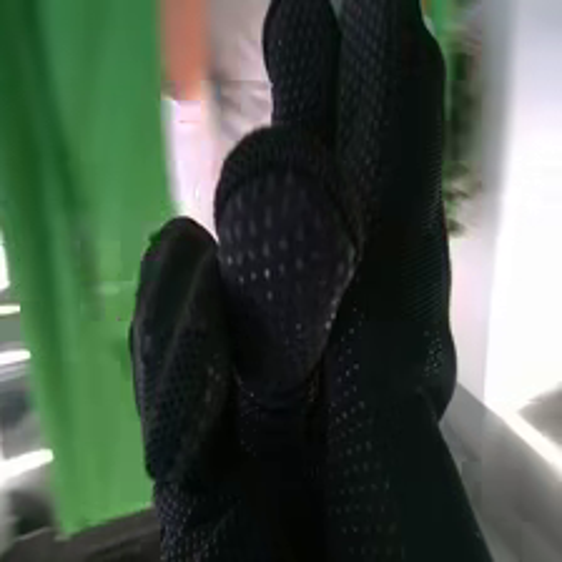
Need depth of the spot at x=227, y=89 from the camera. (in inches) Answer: Roughly 24.3 inches from the viewpoint.
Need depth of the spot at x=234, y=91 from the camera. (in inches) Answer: Roughly 24.5 inches from the viewpoint.
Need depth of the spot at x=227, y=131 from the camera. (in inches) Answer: Roughly 24.9 inches from the viewpoint.
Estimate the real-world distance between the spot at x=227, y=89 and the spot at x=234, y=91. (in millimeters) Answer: Just about 16 millimeters.
